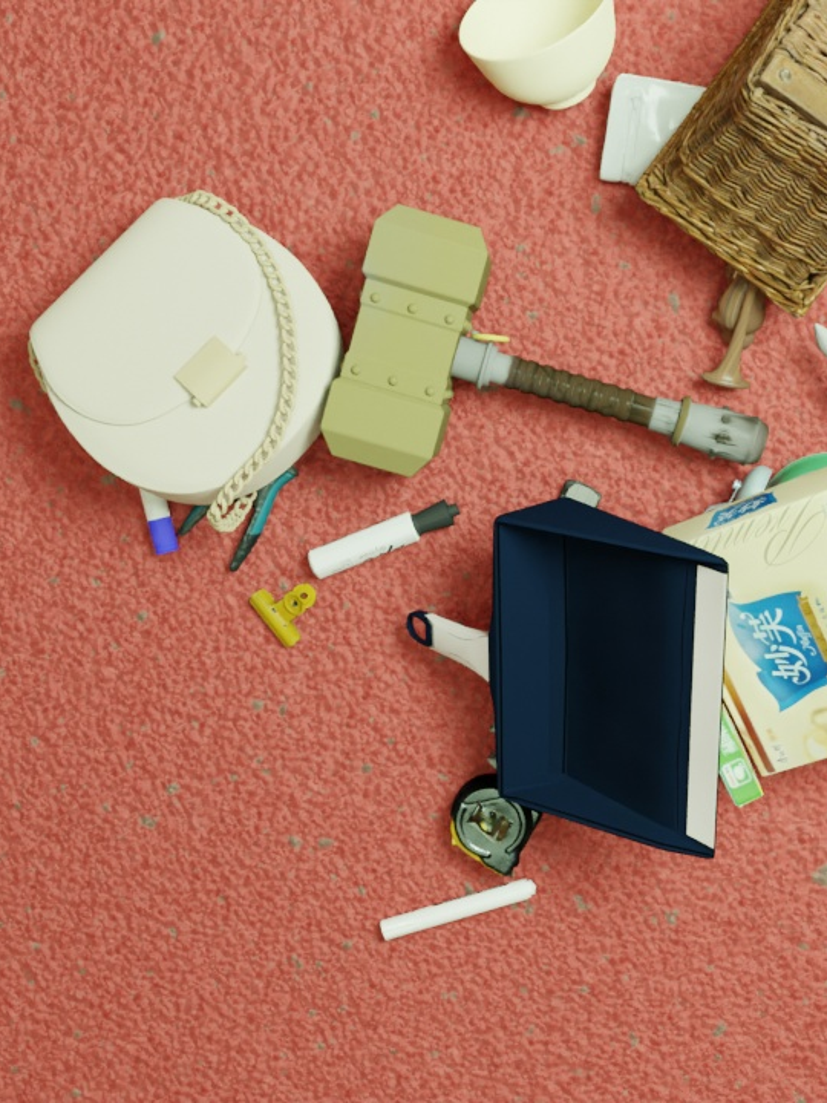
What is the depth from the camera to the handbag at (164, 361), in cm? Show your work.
Opposite edges: (295, 255), (93, 460)
True size parallel to the image plane ~ 22.0 cm
Size in pixels = sqrt((295 - 93)**2 + (460 - 255)**2) = 288 px
Focal length ~ 1410 px
Depth = focal length * true size / size in pixels = 1410 * 22.0 / 288 = 107.7 cm
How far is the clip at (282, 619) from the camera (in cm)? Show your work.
Opposite edges: (248, 601), (315, 601)
True size parallel to the image plane ~ 5.4 cm
Size in pixels = 315 - 248 = 67 px
Depth = focal length * true size / size in pixels = 1410 * 5.4 / 67 = 113.6 cm
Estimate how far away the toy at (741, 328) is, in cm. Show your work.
Opposite edges: (741, 273), (715, 385)
True size parallel to the image plane ~ 8.9 cm
Size in pixels = sqrt((741 - 715)**2 + (385 - 273)**2) = 115 px
Depth = focal length * true size / size in pixels = 1410 * 8.9 / 115 = 109.1 cm
